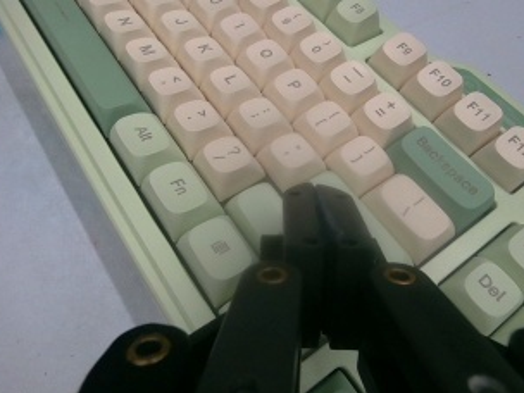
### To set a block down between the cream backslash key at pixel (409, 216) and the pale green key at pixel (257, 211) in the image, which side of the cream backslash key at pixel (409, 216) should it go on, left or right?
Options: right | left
left

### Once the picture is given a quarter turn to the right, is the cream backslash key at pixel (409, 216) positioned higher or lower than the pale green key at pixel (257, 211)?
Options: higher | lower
lower

